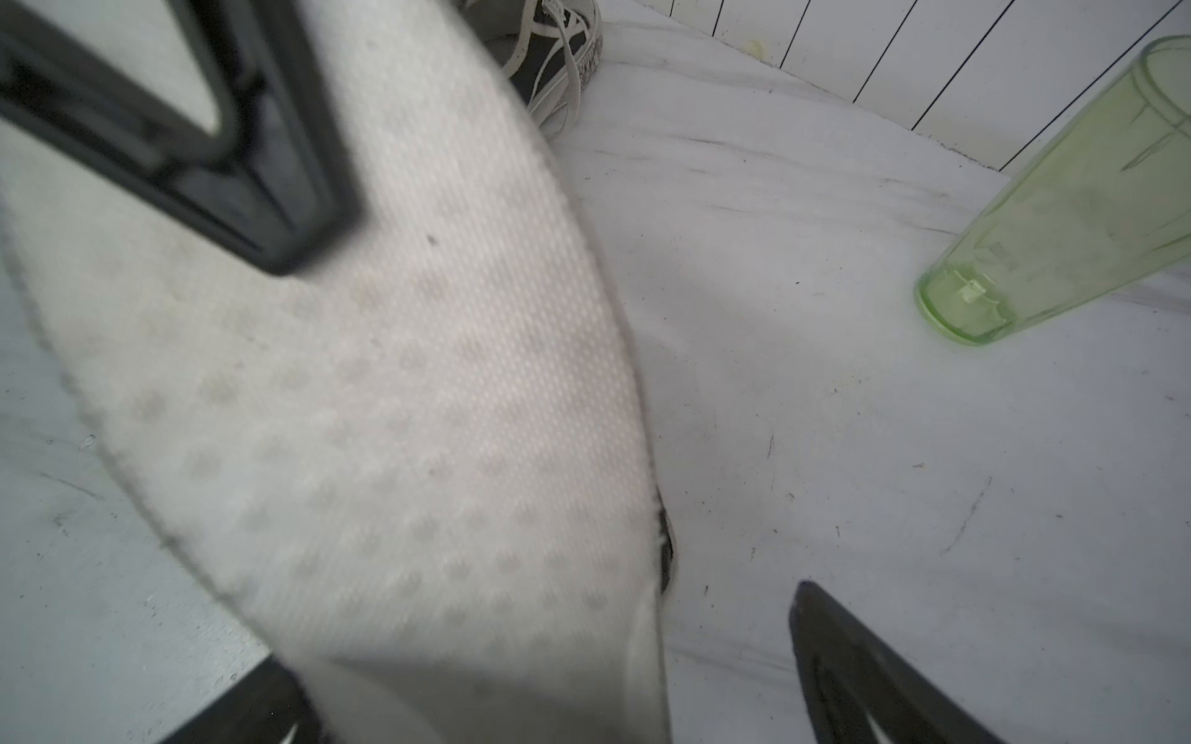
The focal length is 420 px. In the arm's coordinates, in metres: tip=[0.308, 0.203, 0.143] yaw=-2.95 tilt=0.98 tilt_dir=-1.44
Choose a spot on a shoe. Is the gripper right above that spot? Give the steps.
Shoe: pixel (543, 37)
Going straight down, the gripper lands at: (559, 616)
Gap right in the image ≈ -0.024 m
Gap up in the image ≈ 0.342 m
Image right, in the arm's axes = (cos(yaw), sin(yaw)) = (cos(-2.95), sin(-2.95)) = (-0.982, -0.190)
Image up, in the arm's axes = (-sin(yaw), cos(yaw)) = (0.190, -0.982)
Move = gap right × image right + gap up × image up = -0.024 × (-0.982, -0.190) + 0.342 × (0.190, -0.982) = (0.089, -0.331) m
Target = tip + move = (0.308, 0.203) + (0.089, -0.331) = (0.397, -0.128) m
Distance to move = √(0.089² + (-0.331)²) = 0.343 m
Lined up (within 0.02 m)? 0.343 ≥ 0.02, so no
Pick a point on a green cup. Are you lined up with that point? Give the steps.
Green cup: pixel (1073, 199)
Going straight down, the gripper lands at: (559, 616)
Gap right in the image ≈ 0.232 m
Gap up in the image ≈ 0.160 m
Image right, in the arm's axes = (cos(yaw), sin(yaw)) = (cos(-2.95), sin(-2.95)) = (-0.982, -0.190)
Image up, in the arm's axes = (-sin(yaw), cos(yaw)) = (0.190, -0.982)
Move = gap right × image right + gap up × image up = 0.232 × (-0.982, -0.190) + 0.160 × (0.190, -0.982) = (-0.197, -0.201) m
Target = tip + move = (0.308, 0.203) + (-0.197, -0.201) = (0.111, 0.002) m
Distance to move = √((-0.197)² + (-0.201)²) = 0.281 m
Lined up (within 0.02 m)? 0.281 ≥ 0.02, so no
